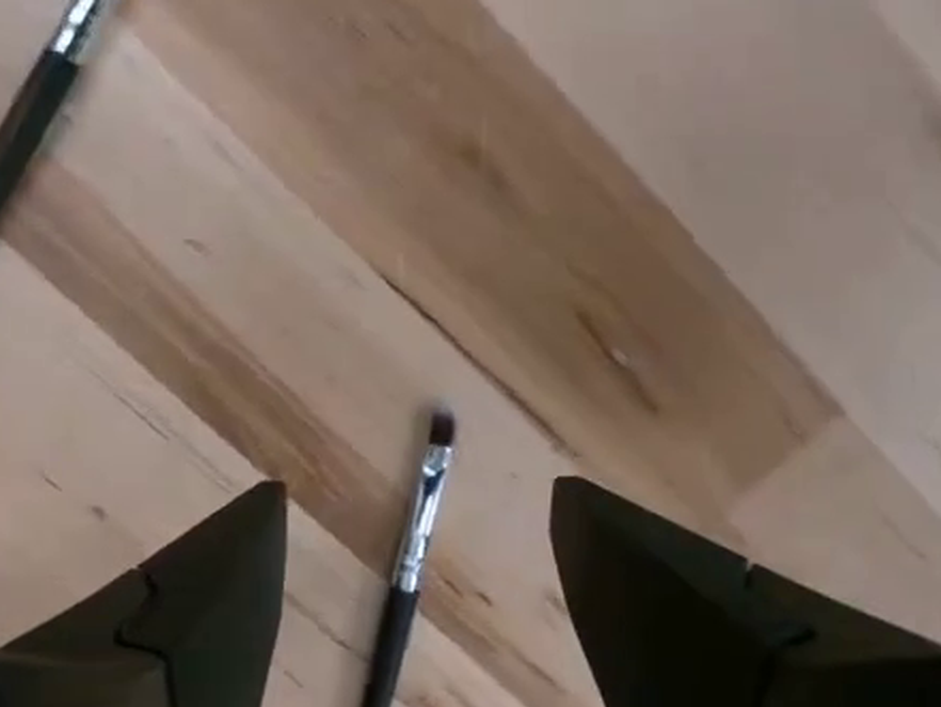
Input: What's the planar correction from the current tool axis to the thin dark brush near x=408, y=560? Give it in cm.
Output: left by 0.2, then down by 2.8
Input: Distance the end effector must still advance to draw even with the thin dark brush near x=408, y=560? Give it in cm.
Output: 2.5
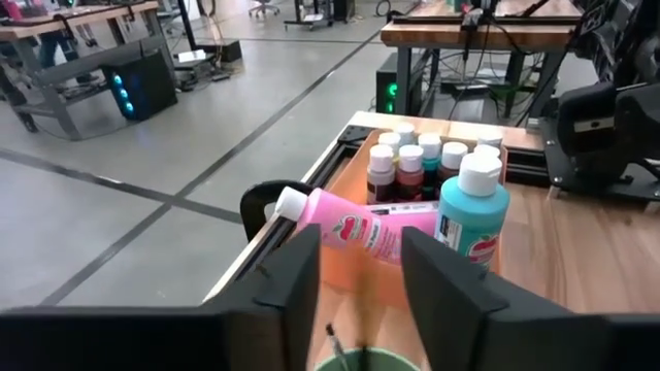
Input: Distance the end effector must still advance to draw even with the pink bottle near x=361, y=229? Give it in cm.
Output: 18.5
